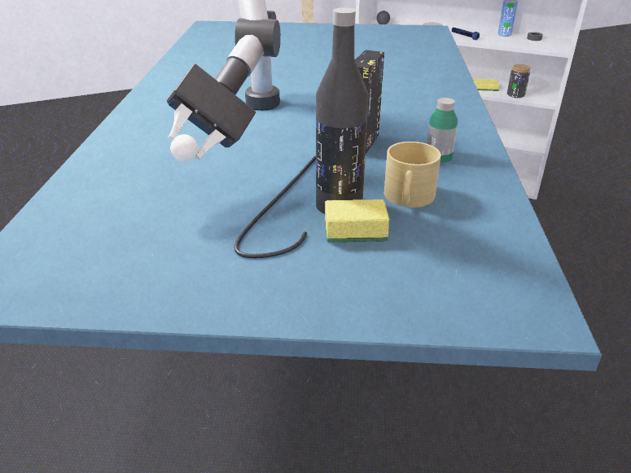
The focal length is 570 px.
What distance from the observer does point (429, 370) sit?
1639 mm

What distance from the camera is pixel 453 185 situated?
98.6cm

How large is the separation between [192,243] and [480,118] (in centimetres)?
70.7

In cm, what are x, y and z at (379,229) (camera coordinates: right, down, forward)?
(9.3, -1.1, 83.3)

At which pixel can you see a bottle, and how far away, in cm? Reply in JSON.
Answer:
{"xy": [341, 119], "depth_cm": 80.9}

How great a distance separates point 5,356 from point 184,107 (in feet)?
4.023

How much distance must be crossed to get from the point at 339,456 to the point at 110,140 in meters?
0.907

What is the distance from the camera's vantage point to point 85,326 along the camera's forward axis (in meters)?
0.698

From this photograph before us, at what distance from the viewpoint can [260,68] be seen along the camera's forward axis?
1219mm

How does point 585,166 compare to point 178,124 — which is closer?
point 178,124

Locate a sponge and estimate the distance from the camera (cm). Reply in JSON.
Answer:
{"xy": [356, 221], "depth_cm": 82.4}

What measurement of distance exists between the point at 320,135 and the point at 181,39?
1054 mm

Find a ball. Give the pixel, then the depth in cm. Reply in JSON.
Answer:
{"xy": [184, 147], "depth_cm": 83.6}

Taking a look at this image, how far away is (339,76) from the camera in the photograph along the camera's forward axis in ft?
2.592

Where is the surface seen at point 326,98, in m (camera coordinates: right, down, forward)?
(0.015, -0.193, 0.803)

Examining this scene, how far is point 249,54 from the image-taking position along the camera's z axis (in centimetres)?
91.5

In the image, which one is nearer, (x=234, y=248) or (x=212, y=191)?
(x=234, y=248)

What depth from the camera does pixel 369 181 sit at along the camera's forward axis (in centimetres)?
99.5

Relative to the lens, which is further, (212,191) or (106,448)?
(106,448)

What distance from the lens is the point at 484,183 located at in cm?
99.1
